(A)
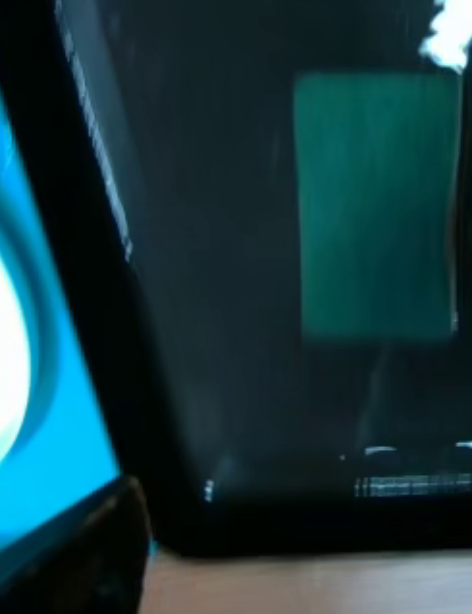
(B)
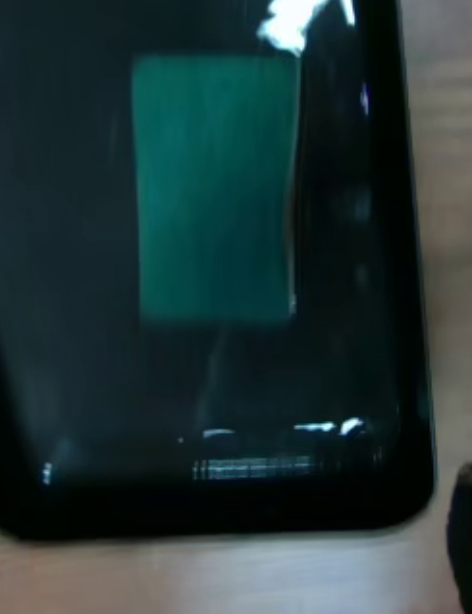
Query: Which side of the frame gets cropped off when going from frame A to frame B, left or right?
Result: left
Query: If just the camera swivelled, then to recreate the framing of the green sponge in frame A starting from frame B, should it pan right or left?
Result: left
